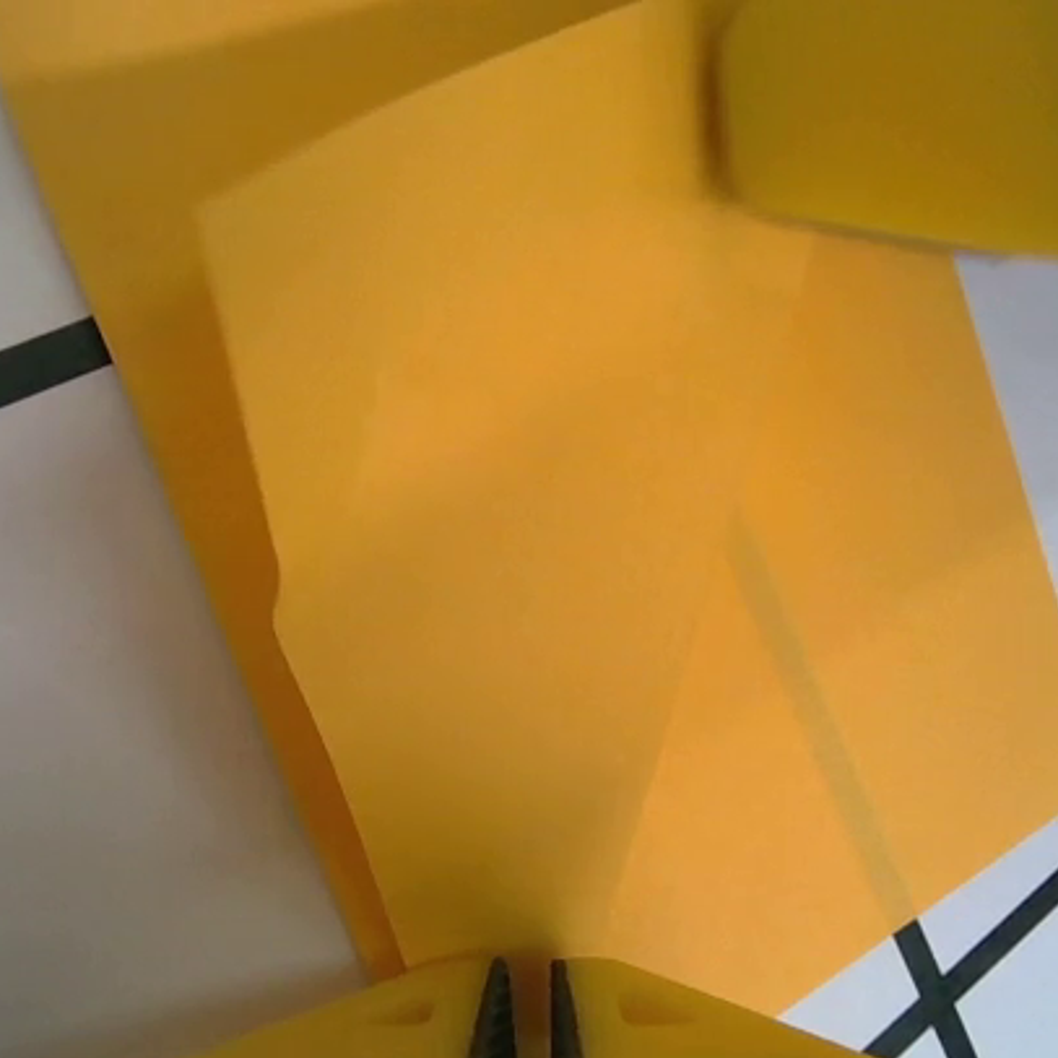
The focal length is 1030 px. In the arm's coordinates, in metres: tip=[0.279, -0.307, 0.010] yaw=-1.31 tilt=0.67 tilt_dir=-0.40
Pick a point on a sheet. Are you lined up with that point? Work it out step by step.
Sheet: pixel (596, 521)
Going straight down, the gripper lands at: (527, 1004)
Gap right in the picture ≈ 0.006 m
Gap up in the picture ≈ 0.044 m
Picture right, in the arm's axes = (cos(yaw), sin(yaw)) = (cos(-1.31), sin(-1.31)) = (0.258, -0.966)
Picture up, in the arm's axes = (-sin(yaw), cos(yaw)) = (0.966, 0.258)
Move = gap right × picture right + gap up × picture up = 0.006 × (0.258, -0.966) + 0.044 × (0.966, 0.258) = (0.044, 0.006) m
Target = tip + move = (0.279, -0.307) + (0.044, 0.006) = (0.323, -0.301) m
Length of the move = √(0.044² + 0.006²) = 0.044 m
Lined up (within 0.02 m)? 0.044 ≥ 0.02, so no
